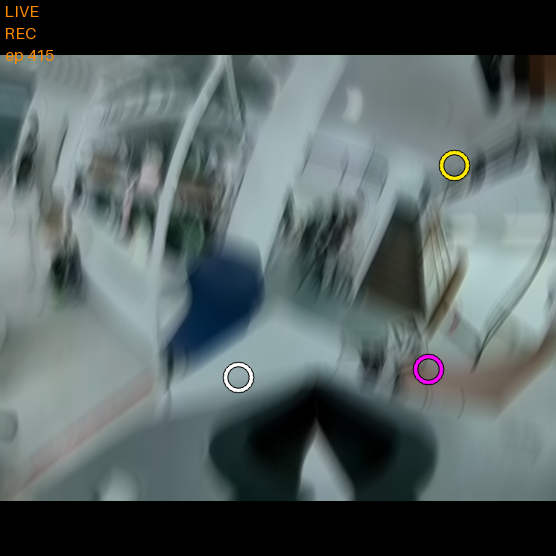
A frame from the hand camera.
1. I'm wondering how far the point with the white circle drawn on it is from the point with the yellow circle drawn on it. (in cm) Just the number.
770
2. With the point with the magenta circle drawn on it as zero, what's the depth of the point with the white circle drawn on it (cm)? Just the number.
25
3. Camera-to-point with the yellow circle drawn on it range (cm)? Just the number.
388
